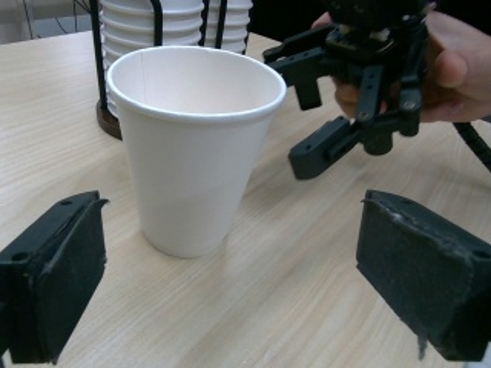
width (the cup)	0.072 m
the cup overall length	0.111 m
measured depth of the cup	0.145 m
